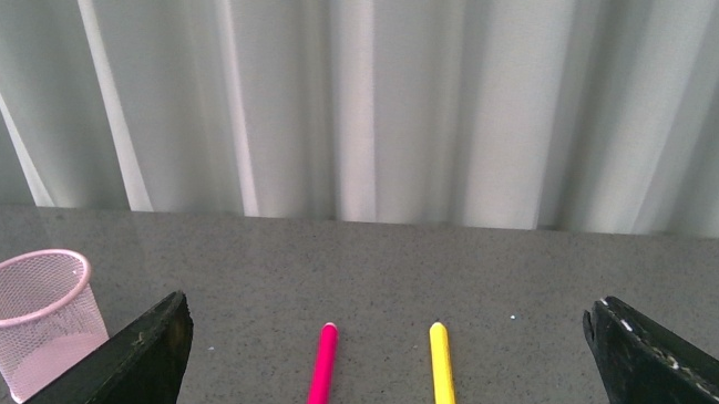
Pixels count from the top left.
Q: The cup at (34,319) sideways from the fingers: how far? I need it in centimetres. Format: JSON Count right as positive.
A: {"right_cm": -21.3}
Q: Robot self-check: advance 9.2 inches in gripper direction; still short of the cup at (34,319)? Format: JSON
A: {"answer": false}
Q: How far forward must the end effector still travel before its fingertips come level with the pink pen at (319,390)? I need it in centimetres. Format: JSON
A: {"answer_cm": 19.9}
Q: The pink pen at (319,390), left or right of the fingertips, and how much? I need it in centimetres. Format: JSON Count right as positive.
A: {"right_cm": -2.7}
